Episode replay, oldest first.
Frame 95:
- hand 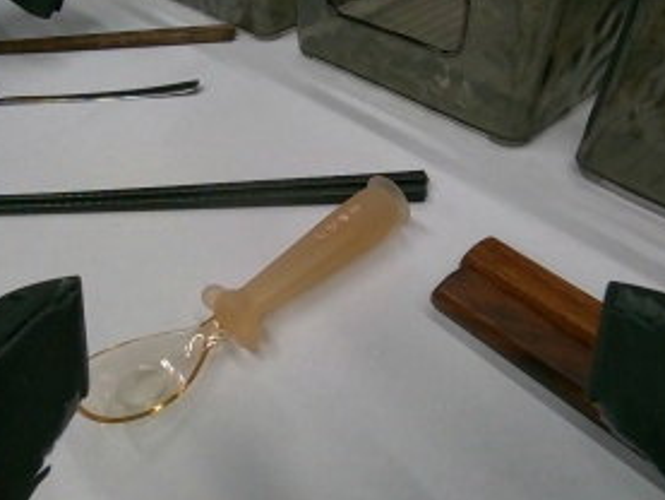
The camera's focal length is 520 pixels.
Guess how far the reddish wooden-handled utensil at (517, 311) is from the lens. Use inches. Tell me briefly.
Close to 6.3 inches.

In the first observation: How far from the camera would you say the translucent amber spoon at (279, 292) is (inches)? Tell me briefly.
6.9 inches, roughly.

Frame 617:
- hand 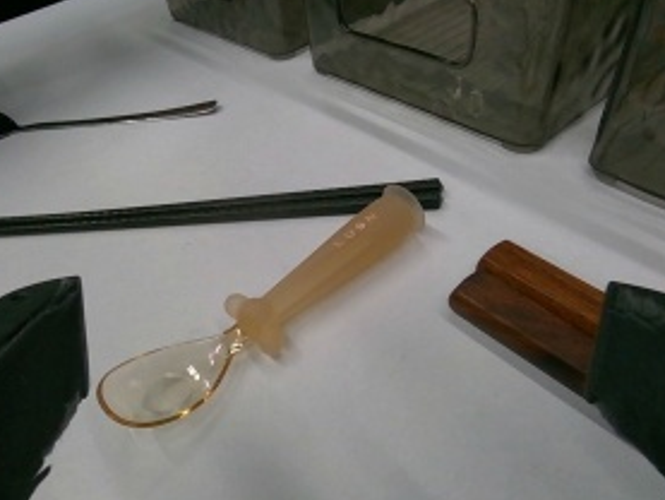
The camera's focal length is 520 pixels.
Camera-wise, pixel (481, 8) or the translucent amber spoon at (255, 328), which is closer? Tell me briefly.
Looks like the translucent amber spoon at (255, 328).

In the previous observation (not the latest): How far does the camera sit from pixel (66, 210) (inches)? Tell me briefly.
Maybe 8.6 inches.

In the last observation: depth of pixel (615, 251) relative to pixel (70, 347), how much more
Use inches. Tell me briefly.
Around 4.3 inches, I think.

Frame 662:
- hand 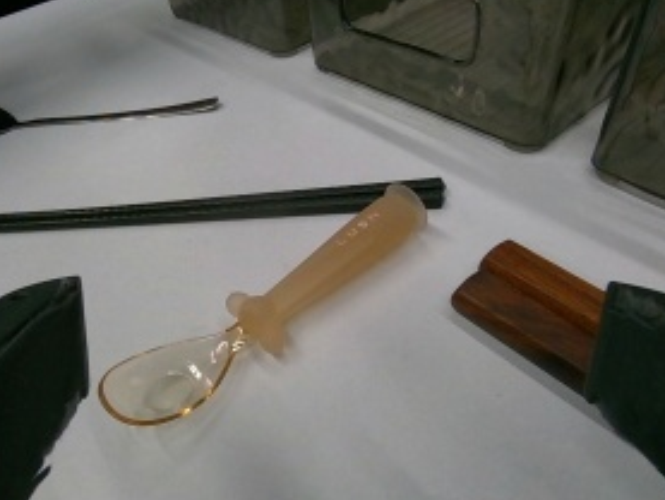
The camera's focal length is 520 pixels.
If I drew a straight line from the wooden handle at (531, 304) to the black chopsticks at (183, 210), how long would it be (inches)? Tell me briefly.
That's roughly 5.7 inches.

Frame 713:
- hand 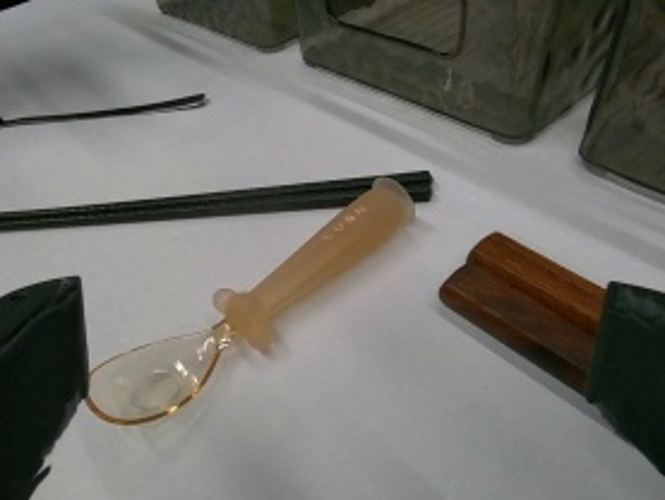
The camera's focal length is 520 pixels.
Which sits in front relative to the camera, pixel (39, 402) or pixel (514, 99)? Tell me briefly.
Pixel (39, 402) is in front.

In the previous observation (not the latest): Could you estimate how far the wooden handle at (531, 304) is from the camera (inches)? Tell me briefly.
6.5 inches from the camera.

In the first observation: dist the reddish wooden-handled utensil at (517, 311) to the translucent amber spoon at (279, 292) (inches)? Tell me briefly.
~2.9 inches

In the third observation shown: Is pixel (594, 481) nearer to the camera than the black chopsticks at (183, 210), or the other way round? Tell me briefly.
Pixel (594, 481) is in front.

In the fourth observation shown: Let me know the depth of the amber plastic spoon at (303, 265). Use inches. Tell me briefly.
Approximately 7.2 inches.

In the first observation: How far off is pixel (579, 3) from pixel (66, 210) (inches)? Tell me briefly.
8.6 inches or so.

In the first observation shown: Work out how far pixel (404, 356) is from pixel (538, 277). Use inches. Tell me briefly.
The distance is about 1.9 inches.

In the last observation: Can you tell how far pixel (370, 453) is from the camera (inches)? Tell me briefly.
It's about 5.6 inches away.

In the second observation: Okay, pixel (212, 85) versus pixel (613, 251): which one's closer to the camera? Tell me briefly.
The closer one is pixel (613, 251).

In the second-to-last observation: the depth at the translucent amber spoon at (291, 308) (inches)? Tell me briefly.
Looks like 7.0 inches.

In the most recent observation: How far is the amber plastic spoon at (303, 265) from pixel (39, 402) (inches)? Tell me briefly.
The distance is about 4.7 inches.

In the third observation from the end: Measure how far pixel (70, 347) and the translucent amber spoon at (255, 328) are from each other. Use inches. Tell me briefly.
About 3.8 inches.

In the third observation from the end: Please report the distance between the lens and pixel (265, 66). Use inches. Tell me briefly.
Around 12.9 inches.

